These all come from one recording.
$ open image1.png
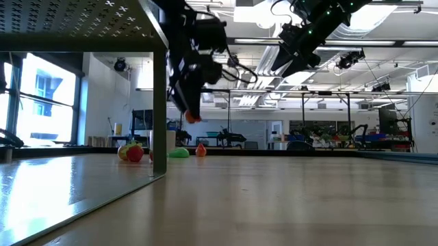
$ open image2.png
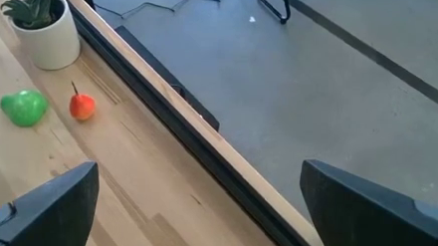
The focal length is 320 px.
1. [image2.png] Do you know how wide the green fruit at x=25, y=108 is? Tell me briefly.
5.1 cm or so.
